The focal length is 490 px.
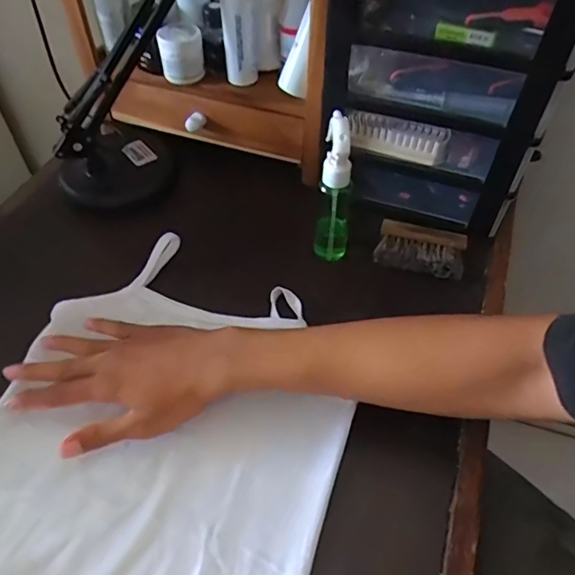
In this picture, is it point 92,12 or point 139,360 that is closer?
point 139,360

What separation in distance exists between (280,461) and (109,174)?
411 millimetres

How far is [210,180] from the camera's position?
0.61m

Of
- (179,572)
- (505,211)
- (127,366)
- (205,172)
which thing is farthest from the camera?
(205,172)

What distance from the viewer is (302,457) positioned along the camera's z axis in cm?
41.0

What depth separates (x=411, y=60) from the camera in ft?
1.56

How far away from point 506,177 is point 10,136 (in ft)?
2.80

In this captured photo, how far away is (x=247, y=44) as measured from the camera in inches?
21.70

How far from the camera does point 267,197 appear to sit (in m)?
0.59

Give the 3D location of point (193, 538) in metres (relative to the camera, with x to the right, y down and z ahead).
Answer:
(-0.073, 0.195, 0.380)

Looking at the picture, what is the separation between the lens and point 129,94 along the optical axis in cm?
62.9

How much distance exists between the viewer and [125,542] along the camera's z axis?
1.246 feet

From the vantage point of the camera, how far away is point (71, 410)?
1.362ft

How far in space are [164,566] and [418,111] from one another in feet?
1.51

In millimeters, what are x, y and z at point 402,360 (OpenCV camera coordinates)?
(89, 57, 382)

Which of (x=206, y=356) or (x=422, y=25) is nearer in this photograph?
(x=206, y=356)

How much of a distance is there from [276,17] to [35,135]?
58.7 centimetres

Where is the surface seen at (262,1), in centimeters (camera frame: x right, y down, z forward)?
(-2.7, -31.4, 54.3)

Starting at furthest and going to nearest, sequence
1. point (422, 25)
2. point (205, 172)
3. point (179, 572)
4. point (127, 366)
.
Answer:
1. point (205, 172)
2. point (422, 25)
3. point (127, 366)
4. point (179, 572)

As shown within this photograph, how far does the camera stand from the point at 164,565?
36.9cm

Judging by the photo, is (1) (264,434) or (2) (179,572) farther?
(1) (264,434)

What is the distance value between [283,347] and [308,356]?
0.85 inches

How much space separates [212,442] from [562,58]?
571 mm
